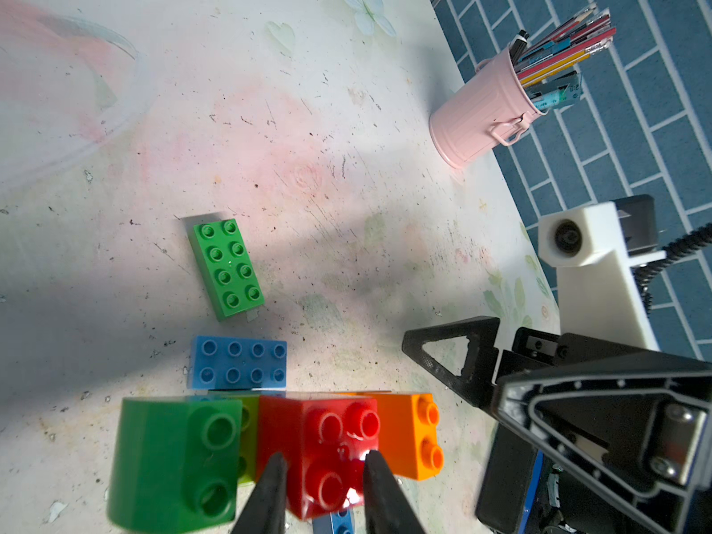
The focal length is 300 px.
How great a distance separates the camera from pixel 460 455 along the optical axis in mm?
326

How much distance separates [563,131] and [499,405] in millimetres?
588

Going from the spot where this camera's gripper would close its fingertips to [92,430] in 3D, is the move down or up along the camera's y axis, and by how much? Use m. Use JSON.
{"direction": "down", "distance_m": 0.030}

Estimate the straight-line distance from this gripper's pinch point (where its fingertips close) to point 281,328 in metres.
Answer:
0.154

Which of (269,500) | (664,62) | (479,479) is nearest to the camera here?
(269,500)

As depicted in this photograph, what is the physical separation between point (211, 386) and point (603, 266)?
230mm

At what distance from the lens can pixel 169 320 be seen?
7.40 inches

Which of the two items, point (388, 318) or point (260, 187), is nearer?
point (260, 187)

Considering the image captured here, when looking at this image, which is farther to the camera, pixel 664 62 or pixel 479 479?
pixel 664 62

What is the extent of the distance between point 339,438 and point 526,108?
43.1 centimetres

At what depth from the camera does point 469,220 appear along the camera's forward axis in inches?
18.45

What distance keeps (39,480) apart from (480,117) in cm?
51.7

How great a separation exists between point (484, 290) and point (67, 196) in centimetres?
45.7

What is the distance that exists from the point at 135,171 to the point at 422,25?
0.543 m

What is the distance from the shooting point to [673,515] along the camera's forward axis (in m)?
0.121

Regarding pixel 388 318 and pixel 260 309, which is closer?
pixel 260 309

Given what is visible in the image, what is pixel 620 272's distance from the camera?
165 millimetres

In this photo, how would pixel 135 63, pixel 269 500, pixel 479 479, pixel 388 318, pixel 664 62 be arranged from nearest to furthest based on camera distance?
pixel 269 500
pixel 135 63
pixel 388 318
pixel 479 479
pixel 664 62

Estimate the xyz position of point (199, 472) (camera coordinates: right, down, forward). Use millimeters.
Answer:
(-42, 51, 73)

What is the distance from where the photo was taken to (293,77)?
323 millimetres

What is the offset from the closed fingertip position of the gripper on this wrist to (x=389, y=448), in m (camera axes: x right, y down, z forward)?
(0.023, 0.011, 0.026)

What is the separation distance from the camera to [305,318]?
25.2 cm

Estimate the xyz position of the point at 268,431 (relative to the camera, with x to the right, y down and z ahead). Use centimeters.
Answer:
(-2.9, 5.1, 9.3)

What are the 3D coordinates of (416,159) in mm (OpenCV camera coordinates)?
(78, -133, 424)

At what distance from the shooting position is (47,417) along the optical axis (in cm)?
13.9

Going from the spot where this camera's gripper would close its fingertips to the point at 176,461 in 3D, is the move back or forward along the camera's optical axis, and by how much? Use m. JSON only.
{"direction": "back", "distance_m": 0.021}

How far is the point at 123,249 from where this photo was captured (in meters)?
0.183
